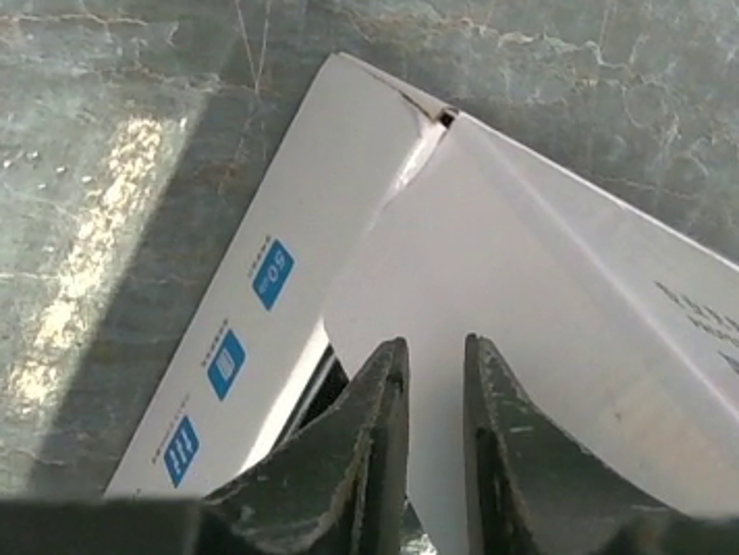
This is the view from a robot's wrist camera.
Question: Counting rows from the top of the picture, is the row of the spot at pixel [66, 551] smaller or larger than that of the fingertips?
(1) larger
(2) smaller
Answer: 1

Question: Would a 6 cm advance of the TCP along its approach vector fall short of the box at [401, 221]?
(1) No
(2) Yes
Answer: 1

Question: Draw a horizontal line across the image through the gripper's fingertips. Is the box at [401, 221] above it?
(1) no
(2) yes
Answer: 2

